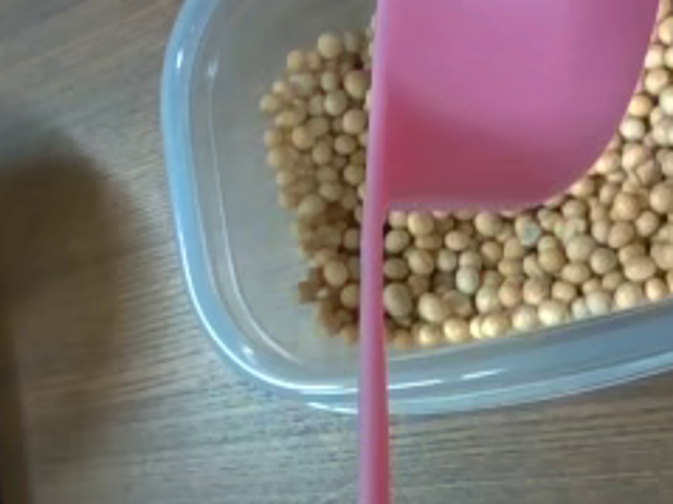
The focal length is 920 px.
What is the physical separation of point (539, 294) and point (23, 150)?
235mm

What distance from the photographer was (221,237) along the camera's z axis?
225mm

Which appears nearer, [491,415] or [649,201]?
[649,201]

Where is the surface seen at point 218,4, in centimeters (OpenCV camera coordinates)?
(-2.9, -6.0, 22.8)

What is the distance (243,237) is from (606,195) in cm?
8.9

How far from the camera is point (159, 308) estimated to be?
0.32m

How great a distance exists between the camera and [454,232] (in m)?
0.24

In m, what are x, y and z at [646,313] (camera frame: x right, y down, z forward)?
(0.059, 0.012, 0.170)

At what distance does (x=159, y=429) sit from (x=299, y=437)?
0.06m

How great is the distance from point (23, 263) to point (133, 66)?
0.09 metres

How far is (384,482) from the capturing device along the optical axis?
8.6cm

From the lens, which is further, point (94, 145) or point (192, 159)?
point (94, 145)

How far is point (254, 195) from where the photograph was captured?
9.33 inches

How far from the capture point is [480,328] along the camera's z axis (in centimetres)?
21.9

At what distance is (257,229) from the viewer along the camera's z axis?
23.4 centimetres

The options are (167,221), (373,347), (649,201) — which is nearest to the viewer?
(373,347)

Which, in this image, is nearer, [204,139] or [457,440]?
[204,139]

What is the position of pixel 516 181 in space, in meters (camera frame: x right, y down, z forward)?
(0.022, -0.009, 0.113)

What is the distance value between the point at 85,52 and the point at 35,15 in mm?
34

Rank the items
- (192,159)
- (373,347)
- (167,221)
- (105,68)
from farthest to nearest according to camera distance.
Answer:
1. (105,68)
2. (167,221)
3. (192,159)
4. (373,347)

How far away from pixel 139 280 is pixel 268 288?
0.376 feet

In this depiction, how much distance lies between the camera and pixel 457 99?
103mm

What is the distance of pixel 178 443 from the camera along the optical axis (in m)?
0.31
